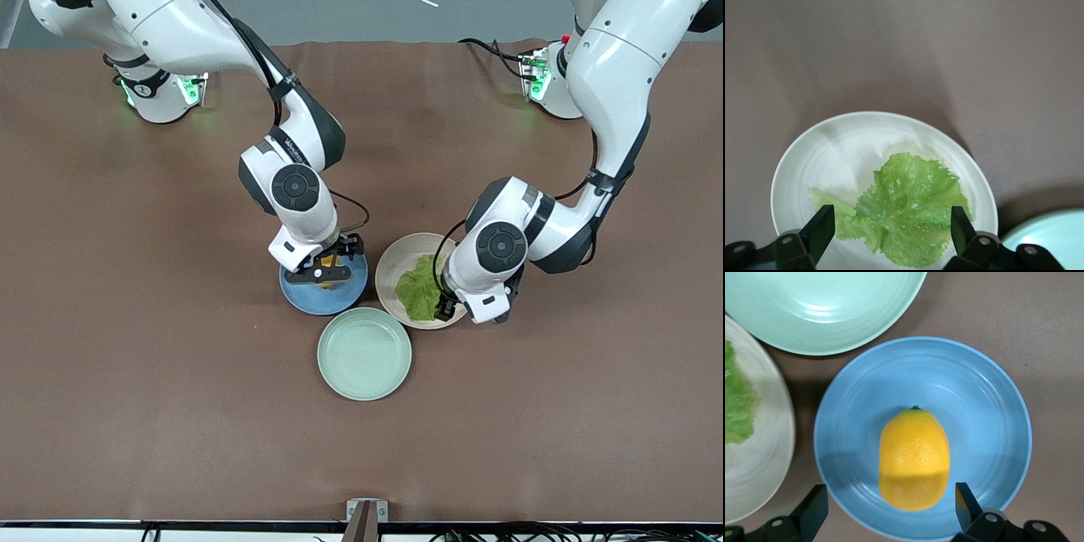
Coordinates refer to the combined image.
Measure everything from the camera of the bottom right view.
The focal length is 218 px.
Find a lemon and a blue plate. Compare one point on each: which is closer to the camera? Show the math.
Lemon: at (915, 459), depth ≈ 16.5 cm
Blue plate: at (988, 407), depth ≈ 20.1 cm
Compare the depths: 16.5 < 20.1
Closer: lemon
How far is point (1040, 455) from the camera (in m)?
0.223
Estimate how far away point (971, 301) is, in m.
0.197
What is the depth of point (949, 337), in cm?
20.4
